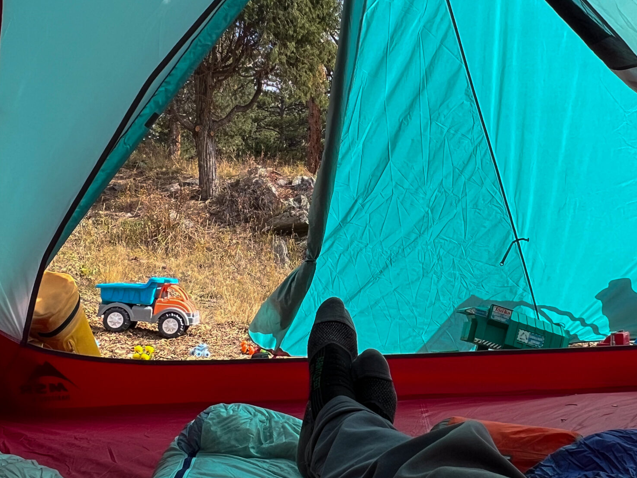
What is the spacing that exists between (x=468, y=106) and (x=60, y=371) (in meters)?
1.58

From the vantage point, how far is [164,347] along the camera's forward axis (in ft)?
15.3

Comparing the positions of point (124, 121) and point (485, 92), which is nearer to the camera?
point (124, 121)

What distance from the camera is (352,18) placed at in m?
2.78

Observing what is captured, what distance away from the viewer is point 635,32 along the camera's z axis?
2160 mm

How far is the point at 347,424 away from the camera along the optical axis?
138 centimetres

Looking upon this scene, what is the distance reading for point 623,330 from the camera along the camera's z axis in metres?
2.68

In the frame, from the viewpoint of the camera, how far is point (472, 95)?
2875mm

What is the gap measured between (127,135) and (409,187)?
1058 mm

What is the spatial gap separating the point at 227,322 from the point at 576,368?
12.1ft

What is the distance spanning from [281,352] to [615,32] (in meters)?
1.55

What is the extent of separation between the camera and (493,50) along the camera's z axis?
2.83 meters

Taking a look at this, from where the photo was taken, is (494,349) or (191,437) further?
(494,349)

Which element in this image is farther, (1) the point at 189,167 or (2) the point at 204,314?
(1) the point at 189,167

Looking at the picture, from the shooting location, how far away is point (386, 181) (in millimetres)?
2942

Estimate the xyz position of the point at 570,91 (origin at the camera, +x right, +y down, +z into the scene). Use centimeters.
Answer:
(88, -51, 279)

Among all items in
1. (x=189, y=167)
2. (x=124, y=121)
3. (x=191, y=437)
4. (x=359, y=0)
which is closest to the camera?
(x=191, y=437)

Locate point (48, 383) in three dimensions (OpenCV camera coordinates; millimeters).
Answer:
(-762, 407, 2463)

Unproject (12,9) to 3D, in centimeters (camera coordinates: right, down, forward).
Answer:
(-76, -57, 210)

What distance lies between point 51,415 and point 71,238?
450 cm

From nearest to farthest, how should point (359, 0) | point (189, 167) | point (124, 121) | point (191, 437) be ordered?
point (191, 437)
point (124, 121)
point (359, 0)
point (189, 167)

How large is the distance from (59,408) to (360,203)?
1.17 metres

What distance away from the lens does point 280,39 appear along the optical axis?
647 cm
